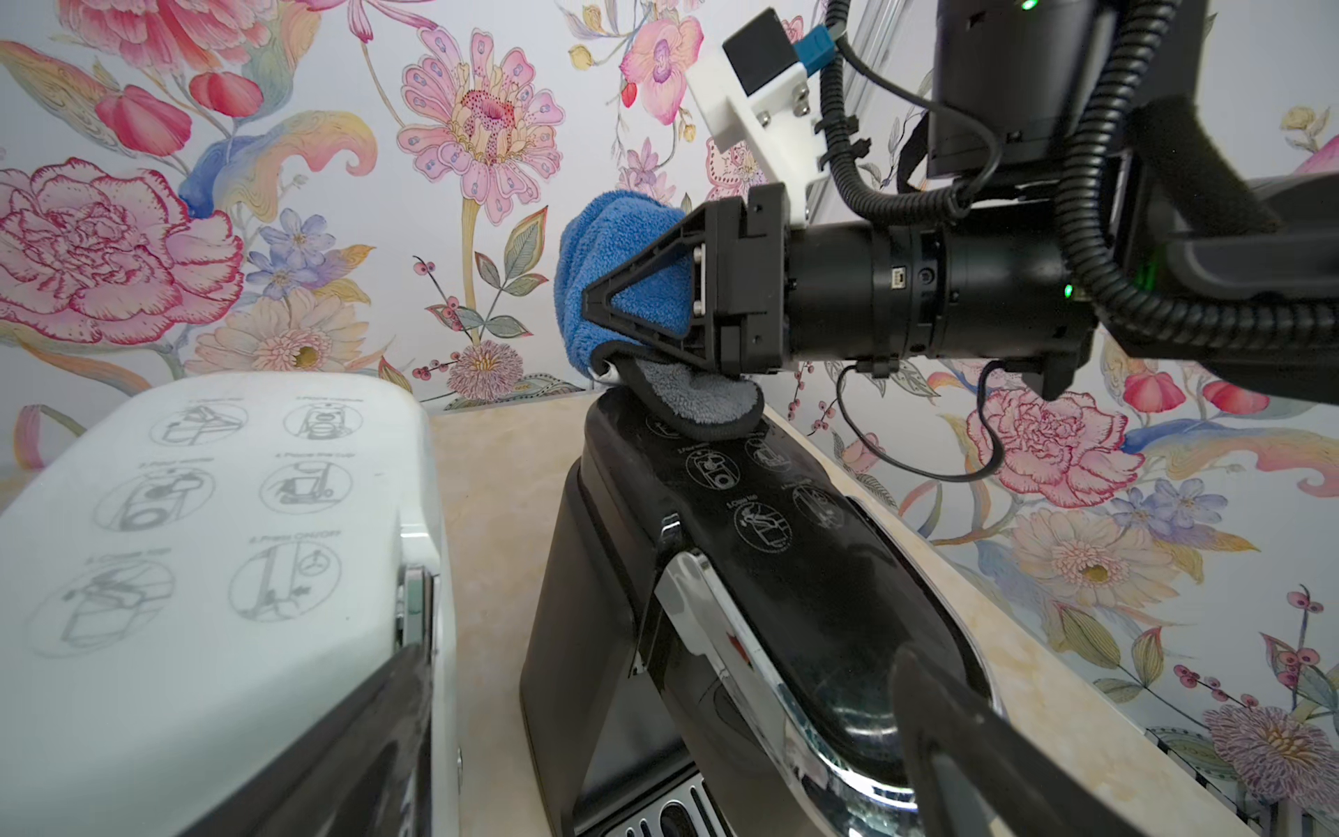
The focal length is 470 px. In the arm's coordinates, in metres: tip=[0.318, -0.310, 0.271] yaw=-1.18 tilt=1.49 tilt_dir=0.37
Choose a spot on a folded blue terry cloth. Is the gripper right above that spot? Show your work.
Folded blue terry cloth: at (608, 238)
Where the gripper would land: (633, 741)
Error right in the picture ≈ -0.037 m
Error up in the picture ≈ 0.174 m
Picture right, in the arm's axes = (cos(yaw), sin(yaw)) = (cos(-1.18), sin(-1.18)) = (0.381, -0.925)
Picture up, in the arm's axes = (-sin(yaw), cos(yaw)) = (0.925, 0.381)
Move = error right × picture right + error up × picture up = -0.037 × (0.381, -0.925) + 0.174 × (0.925, 0.381) = (0.147, 0.101) m
New position = tip + move = (0.318, -0.310) + (0.147, 0.101) = (0.465, -0.209) m
Distance to move = √(0.147² + 0.101²) = 0.178 m
Lined up (within 0.02 m)? 0.178 ≥ 0.02, so no
